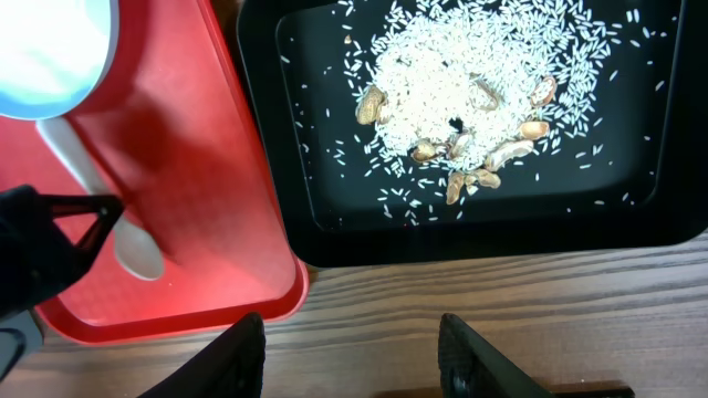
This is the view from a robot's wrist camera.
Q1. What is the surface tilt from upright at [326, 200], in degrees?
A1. approx. 87 deg

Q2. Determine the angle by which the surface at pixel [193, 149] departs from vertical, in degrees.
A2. approx. 89 deg

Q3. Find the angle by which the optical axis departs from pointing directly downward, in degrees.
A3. approx. 24 deg

